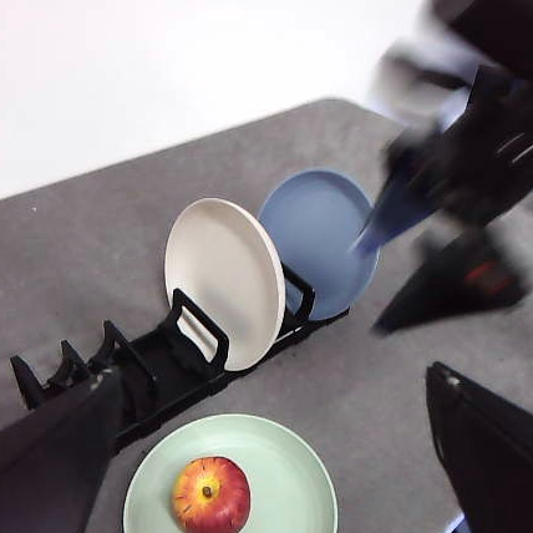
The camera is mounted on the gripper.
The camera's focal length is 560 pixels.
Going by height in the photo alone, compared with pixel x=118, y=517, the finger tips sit higher.
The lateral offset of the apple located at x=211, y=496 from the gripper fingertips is 6 centimetres left.
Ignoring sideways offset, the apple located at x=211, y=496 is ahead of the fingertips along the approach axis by 28 centimetres.
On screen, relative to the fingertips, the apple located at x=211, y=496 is lower.
